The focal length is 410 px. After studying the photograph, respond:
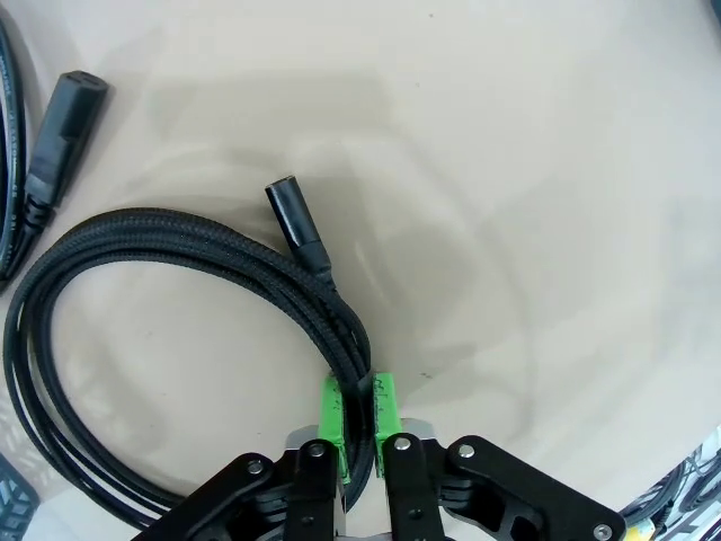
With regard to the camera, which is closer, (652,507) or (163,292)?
(163,292)

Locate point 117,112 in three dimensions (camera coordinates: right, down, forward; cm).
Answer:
(-8.9, -6.3, 11.6)

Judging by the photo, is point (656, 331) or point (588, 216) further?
point (656, 331)

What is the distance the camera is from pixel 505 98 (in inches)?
5.12

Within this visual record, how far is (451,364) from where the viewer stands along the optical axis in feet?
0.55

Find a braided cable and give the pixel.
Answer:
[169, 231]

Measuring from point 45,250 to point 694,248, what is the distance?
303mm

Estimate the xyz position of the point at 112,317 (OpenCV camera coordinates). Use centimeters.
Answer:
(-10.4, 1.1, 14.3)

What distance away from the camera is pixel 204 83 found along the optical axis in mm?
118

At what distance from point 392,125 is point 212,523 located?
129 mm

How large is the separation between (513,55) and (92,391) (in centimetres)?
22.5

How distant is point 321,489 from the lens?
86 mm

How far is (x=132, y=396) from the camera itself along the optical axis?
15.7 centimetres

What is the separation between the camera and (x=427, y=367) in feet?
0.55

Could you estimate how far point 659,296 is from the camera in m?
0.17

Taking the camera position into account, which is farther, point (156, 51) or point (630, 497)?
point (630, 497)

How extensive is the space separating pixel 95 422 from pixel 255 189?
0.14 m

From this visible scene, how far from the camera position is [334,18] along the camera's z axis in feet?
0.38
